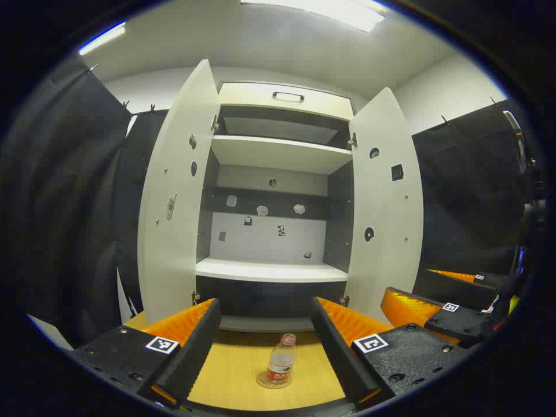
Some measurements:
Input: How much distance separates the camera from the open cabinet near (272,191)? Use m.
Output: ~0.78 m
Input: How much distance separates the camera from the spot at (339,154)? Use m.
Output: ~0.59 m
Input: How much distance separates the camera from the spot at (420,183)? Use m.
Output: ~0.28 m
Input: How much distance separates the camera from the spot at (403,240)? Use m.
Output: ~0.31 m
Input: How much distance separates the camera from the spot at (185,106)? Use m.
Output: ~0.28 m
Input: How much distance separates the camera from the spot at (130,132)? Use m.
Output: ~0.83 m
